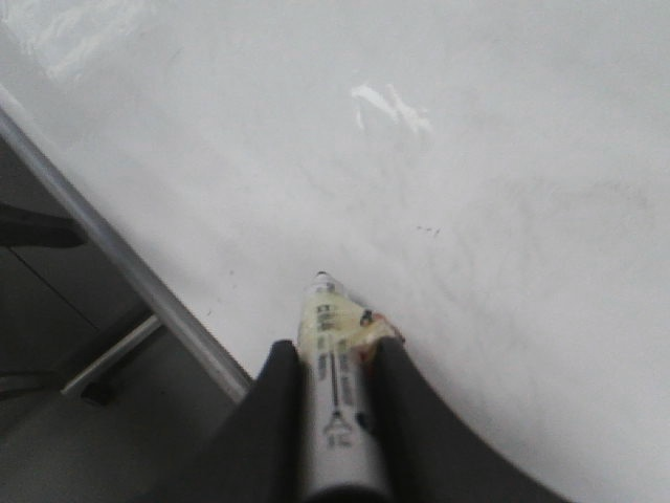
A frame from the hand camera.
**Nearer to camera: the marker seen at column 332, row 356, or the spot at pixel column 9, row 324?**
The marker seen at column 332, row 356

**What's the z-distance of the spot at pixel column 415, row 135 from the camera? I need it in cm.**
21.4 centimeters

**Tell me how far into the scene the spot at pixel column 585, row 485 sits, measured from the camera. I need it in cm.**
18.4 centimeters

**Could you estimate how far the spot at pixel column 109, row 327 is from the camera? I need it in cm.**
120.4 centimeters

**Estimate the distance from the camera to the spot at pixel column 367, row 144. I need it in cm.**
22.8 centimeters

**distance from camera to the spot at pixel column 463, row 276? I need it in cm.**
20.6 centimeters

